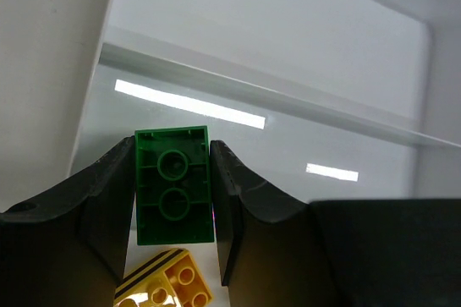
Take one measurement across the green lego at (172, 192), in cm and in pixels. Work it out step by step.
Physical span ≈ 4.7 cm
Opposite edges: (170, 129), (175, 244)
Apparent span = √((175 - 170)² + (244 - 129)²) = 115 px
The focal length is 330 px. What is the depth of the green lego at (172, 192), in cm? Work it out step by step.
Distance from the camera = focal length · physical span / apparent span = 330 · 4.7 / 115 = 13.5 cm
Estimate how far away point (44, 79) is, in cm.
16.6
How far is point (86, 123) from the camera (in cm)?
17.0
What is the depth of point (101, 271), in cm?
8.5
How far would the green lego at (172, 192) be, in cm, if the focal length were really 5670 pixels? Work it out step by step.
Distance from the camera = focal length · physical span / apparent span = 5670 · 4.7 / 115 = 231.7 cm
